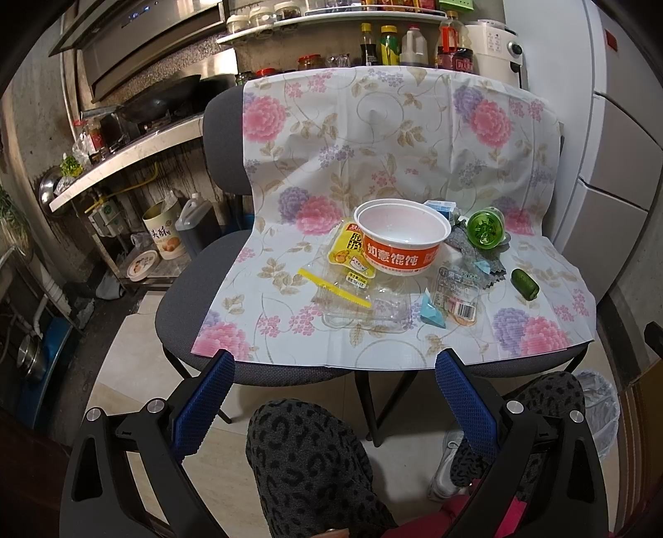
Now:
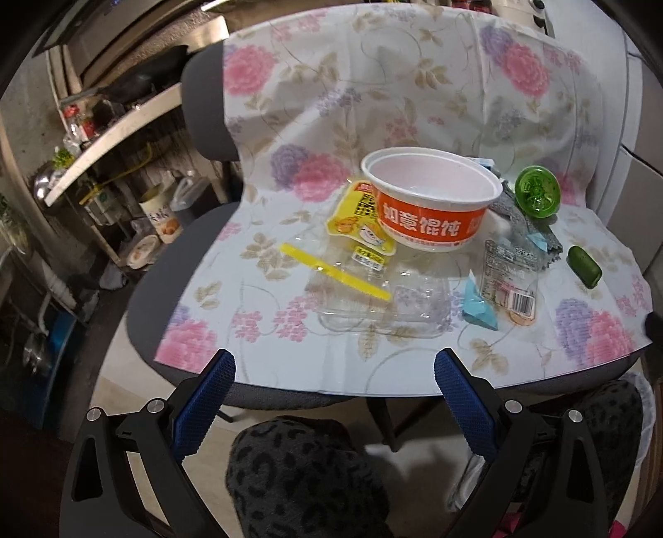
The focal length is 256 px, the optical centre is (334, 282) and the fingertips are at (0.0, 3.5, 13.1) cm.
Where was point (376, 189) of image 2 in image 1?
[362, 231]
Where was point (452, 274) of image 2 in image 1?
[414, 291]
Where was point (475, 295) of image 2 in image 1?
[429, 305]
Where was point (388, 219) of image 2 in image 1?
[370, 254]
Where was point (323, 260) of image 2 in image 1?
[326, 281]
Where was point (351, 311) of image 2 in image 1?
[344, 315]
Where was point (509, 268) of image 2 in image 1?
[456, 286]
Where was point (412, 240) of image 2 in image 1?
[386, 268]
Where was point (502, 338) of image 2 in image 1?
[449, 333]
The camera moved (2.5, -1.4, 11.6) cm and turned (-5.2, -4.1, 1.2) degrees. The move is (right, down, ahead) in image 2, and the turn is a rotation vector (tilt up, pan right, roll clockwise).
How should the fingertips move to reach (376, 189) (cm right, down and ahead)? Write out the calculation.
Match in image 1: (362, 231)
Lens distortion: too large to triangulate
Depth by eye ≈ 22.3 cm
Right of the camera ≈ 3.9 cm
Down from the camera ≈ -8.5 cm
From the fingertips = (right, down, depth) − fingertips = (3.9, -8.5, 22.3) − (0.0, 3.5, 13.1) = (3.9, -12.0, 9.2) cm
Is that point where the fingertips would close? no
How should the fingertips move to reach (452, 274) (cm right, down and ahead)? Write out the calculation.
Match in image 1: (414, 291)
Lens distortion: too large to triangulate
Depth by eye ≈ 25.0 cm
Right of the camera ≈ 12.5 cm
Down from the camera ≈ -0.8 cm
From the fingertips = (right, down, depth) − fingertips = (12.5, -0.8, 25.0) − (0.0, 3.5, 13.1) = (12.5, -4.3, 11.9) cm
Is that point where the fingertips would close? no
